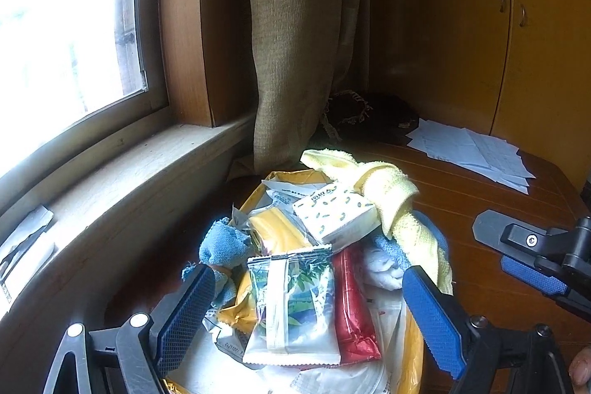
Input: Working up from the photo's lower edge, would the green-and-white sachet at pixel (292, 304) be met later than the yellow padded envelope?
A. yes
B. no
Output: B
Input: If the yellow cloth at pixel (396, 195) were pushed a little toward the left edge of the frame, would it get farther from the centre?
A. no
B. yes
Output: A
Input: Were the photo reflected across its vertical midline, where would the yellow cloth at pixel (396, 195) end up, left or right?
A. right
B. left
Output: B
